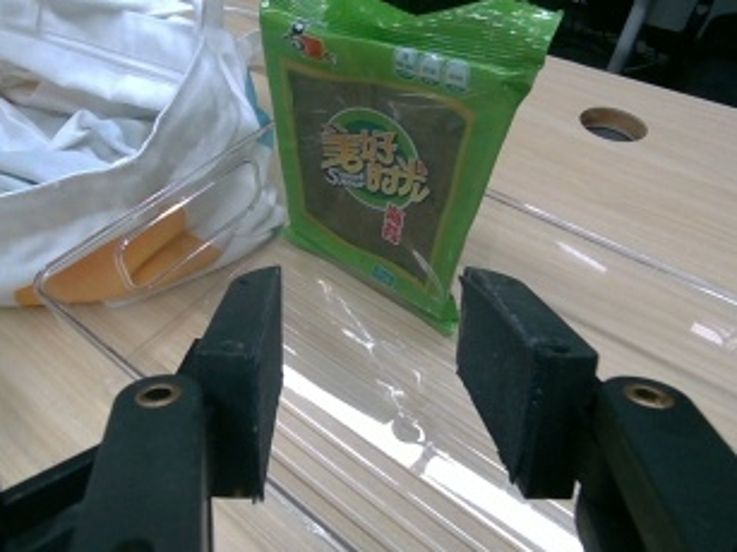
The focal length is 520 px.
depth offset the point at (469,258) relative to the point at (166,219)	3.0 inches
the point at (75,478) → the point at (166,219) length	7.5 inches
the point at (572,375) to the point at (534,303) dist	0.7 inches
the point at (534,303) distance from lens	3.5 inches
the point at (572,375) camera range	2.9 inches
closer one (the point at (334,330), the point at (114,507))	the point at (114,507)
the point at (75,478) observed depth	2.4 inches
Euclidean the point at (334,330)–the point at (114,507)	8.8 inches
